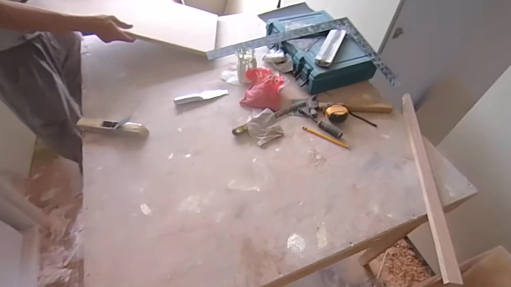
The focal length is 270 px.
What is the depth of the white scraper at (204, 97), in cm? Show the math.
Edge pixels: (173, 101), (228, 91)
Actual size ≈ 20.1 cm
Apparent size = √((228 − 173)² + (101 − 91)²) = 56 px
Depth = focal length × actual size / apparent size = 270 × 20.1 / 56 = 96.9 cm
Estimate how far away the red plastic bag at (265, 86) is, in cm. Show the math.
Edge pixels: (266, 67), (258, 108)
Actual size ≈ 14.7 cm
Apparent size = √((266 − 258)² + (108 − 67)²) = 42 px
Depth = focal length × actual size / apparent size = 270 × 14.7 / 42 = 94.5 cm
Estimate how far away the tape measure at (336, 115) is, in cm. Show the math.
Edge pixels: (324, 113), (348, 113)
Actual size ≈ 8.2 cm
Apparent size = 348 − 324 = 24 px
Depth = focal length × actual size / apparent size = 270 × 8.2 / 24 = 92.2 cm
